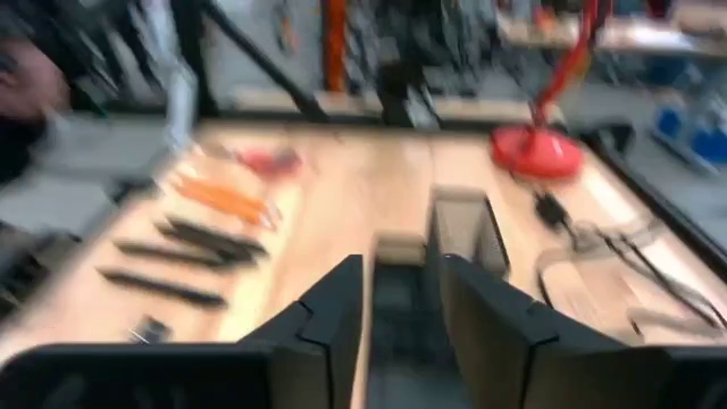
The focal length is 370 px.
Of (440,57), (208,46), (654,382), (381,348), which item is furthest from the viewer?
(208,46)

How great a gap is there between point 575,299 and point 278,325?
398 mm

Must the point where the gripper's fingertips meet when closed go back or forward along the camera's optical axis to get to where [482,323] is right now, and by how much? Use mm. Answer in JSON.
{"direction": "back", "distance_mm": 34}

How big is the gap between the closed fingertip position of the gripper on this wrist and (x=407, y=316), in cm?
26.5

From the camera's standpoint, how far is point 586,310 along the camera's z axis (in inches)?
14.51

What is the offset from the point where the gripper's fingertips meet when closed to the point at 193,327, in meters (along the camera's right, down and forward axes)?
(-0.168, 0.094, 0.227)

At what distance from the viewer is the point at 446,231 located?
0.334 m

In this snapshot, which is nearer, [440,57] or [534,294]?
[534,294]

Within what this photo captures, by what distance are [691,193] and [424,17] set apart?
2.315 metres

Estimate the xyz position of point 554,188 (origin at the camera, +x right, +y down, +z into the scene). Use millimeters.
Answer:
(288, -26, 557)

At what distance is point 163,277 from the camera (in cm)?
38.3

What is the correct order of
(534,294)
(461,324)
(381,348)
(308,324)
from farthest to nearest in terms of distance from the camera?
(534,294)
(381,348)
(461,324)
(308,324)

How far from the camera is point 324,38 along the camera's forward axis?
2241 mm

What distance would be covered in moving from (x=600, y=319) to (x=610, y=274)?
7.5cm

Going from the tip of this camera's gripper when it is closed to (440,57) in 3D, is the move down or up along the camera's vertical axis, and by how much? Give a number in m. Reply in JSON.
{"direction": "up", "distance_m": 0.204}

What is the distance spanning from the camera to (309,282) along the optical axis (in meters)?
0.388

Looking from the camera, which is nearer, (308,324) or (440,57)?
(308,324)

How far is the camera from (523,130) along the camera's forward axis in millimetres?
651

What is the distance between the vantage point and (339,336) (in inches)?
2.68

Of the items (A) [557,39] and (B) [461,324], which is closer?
(B) [461,324]

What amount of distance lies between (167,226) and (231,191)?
0.323 ft

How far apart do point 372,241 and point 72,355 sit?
41.0 cm

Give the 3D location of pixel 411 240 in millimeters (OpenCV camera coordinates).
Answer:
(56, 42, 448)

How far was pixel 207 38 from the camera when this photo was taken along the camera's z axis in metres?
0.618

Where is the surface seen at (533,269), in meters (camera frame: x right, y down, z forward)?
(0.189, 0.072, 0.412)

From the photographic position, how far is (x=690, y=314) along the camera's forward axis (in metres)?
0.369

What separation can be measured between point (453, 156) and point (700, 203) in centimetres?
209.7
